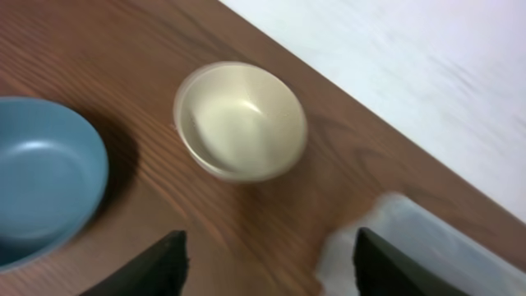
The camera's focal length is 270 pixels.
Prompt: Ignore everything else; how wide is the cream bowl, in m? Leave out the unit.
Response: 0.174

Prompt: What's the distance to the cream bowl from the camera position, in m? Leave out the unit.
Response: 0.415

